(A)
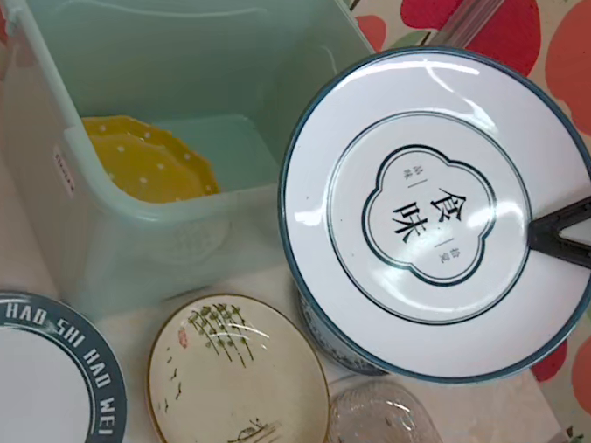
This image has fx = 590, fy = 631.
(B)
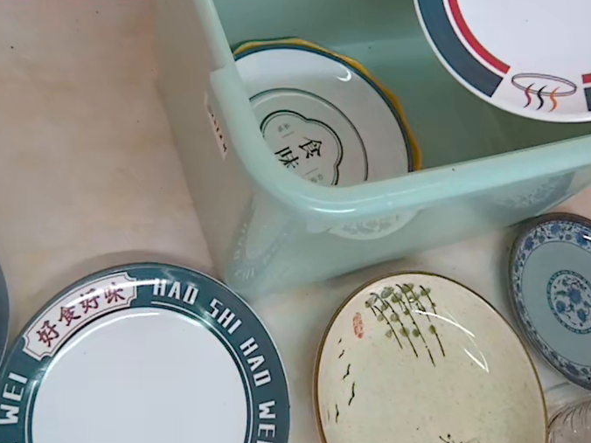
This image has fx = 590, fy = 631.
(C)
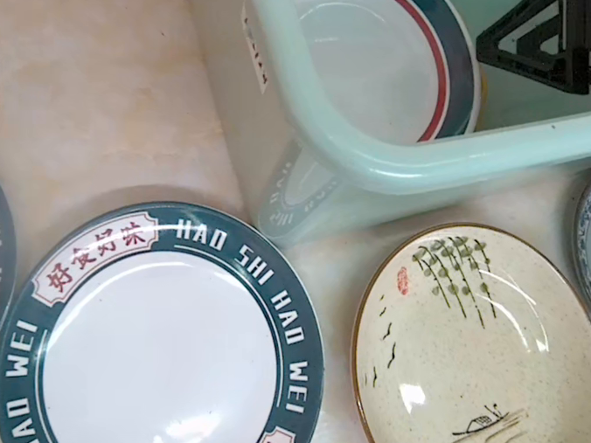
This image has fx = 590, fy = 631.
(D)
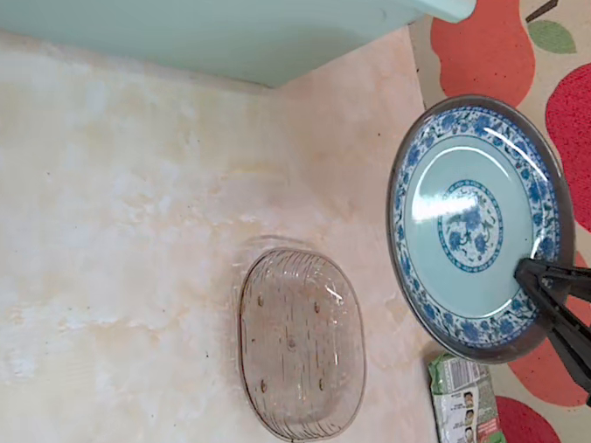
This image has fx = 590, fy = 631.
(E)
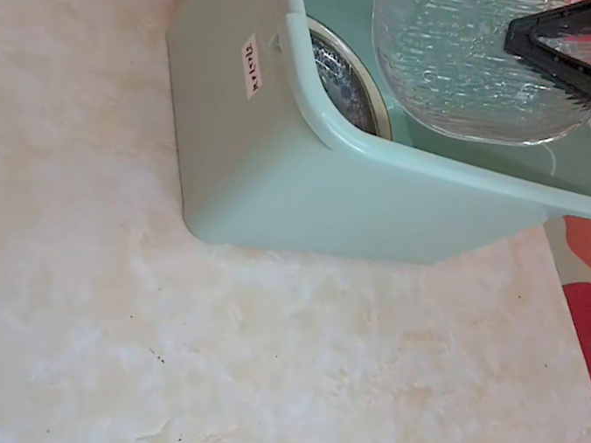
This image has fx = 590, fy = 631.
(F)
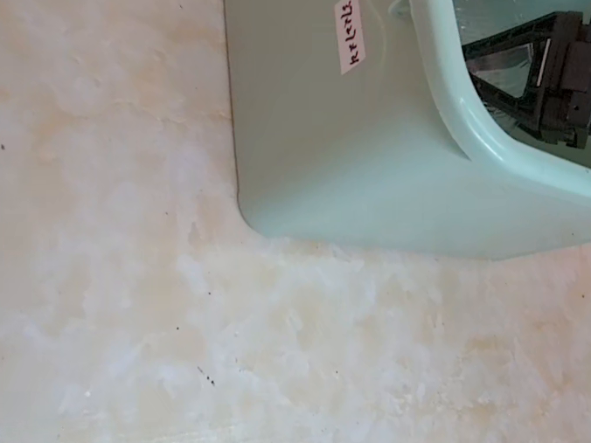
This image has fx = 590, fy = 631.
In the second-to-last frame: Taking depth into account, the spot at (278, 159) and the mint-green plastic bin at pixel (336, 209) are 3.3 in apart.
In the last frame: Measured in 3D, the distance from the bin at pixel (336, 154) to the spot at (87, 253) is 5.6 in.
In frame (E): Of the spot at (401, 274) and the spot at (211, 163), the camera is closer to the spot at (211, 163).
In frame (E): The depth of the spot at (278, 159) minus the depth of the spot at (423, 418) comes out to -7.0 in.
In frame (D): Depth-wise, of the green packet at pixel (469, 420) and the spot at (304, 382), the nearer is the spot at (304, 382).
